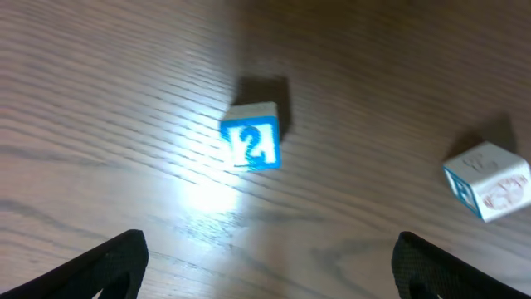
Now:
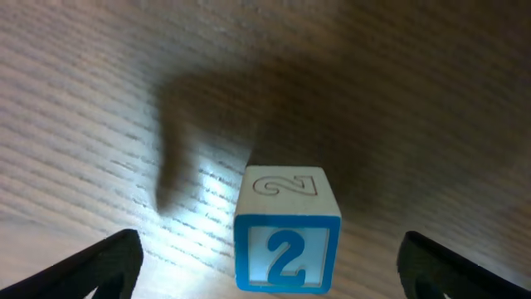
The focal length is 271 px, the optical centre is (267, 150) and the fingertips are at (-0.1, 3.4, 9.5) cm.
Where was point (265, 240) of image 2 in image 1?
[237, 135]
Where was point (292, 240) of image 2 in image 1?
[252, 133]
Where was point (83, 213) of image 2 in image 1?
[132, 153]
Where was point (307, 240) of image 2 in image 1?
[261, 132]
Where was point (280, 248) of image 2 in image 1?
[247, 139]
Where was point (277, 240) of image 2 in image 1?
[244, 134]
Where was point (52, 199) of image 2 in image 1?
[114, 146]
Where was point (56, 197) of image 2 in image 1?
[116, 144]
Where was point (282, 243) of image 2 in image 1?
[247, 136]
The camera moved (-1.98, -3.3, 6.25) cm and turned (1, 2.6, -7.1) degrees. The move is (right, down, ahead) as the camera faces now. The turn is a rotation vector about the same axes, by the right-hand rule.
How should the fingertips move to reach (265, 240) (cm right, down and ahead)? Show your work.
In image 1: (237, 135)
Lens distortion: small
Corrected for the turn = (237, 135) rotated by (-1, -2.6, 7.1) degrees = (226, 135)
Disparity in y = 135 - 240 = -105 px
Pixels from centre = 135 - 150 = -15 px
Depth = (focal length * move down - pixels from centre * move ahead) / disparity = (271 * (-3.3) - (-15) * 6.25) / (-105) = (-894.3 - (-93.75)) / (-105) = -800.55 / (-105) = 7.6 cm
Right of the camera = (x - centre x) * depth / focal length = (265 - 267) * 7.6 / 271 = -0.1 cm
Down from the camera = (y - centre y) * depth / focal length = (240 - 150) * 7.6 / 271 = 2.5 cm
Offset = (right, down, depth) - fingertips = (-0.1, 2.5, 7.6) - (-0.1, 3.4, 9.5) = (0.0, -0.9, -1.9) cm
Would closing now pinch that exact spot? maybe
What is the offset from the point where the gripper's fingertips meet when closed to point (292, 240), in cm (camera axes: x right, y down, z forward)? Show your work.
In image 1: (252, 133)
Lens distortion: small
Corrected for the turn = (252, 133) rotated by (-1, -2.6, 7.1) degrees = (242, 135)
Disparity in y = 135 - 240 = -105 px
Pixels from centre = 135 - 150 = -15 px
Depth = (focal length * move down - pixels from centre * move ahead) / disparity = (271 * (-3.3) - (-15) * 6.25) / (-105) = (-894.3 - (-93.75)) / (-105) = -800.55 / (-105) = 7.6 cm
Right of the camera = (x - centre x) * depth / focal length = (292 - 267) * 7.6 / 271 = 0.7 cm
Down from the camera = (y - centre y) * depth / focal length = (240 - 150) * 7.6 / 271 = 2.5 cm
Offset = (right, down, depth) - fingertips = (0.7, 2.5, 7.6) - (-0.1, 3.4, 9.5) = (0.8, -0.9, -1.9) cm
Would closing now pinch that exact spot? maybe
